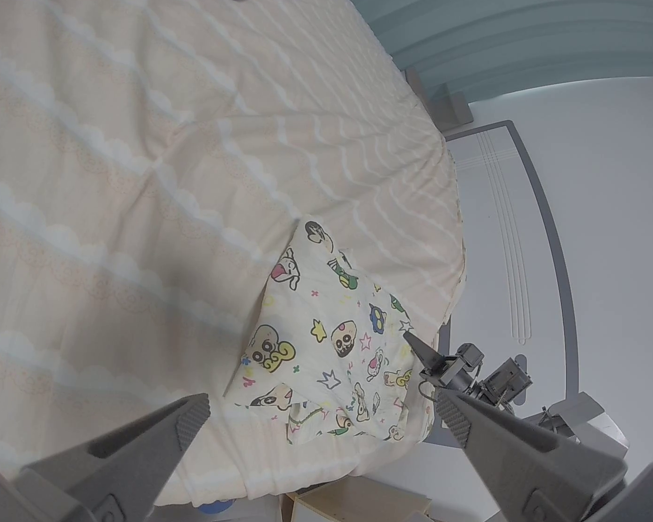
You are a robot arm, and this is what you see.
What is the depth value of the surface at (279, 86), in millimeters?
303 mm
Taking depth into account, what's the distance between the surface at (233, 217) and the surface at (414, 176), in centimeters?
53.7 cm
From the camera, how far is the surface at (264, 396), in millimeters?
191 mm
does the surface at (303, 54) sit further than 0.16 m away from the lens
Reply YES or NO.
YES
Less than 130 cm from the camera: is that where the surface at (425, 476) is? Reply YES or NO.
YES
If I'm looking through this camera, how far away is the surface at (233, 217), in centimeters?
22.4 cm
